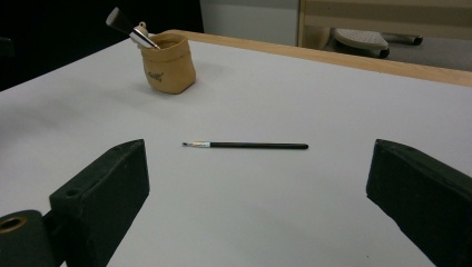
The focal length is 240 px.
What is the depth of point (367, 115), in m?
0.308
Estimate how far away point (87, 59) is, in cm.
56.5
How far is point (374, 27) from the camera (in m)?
1.263
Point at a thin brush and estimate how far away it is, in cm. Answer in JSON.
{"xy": [118, 21], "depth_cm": 31.8}
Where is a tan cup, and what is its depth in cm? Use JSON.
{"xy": [169, 69], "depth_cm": 37.0}
